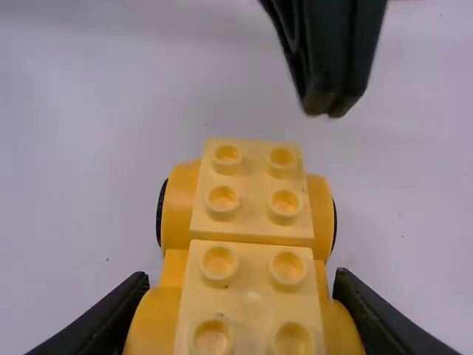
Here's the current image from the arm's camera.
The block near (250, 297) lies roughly 2.8 centimetres from the fingertips.
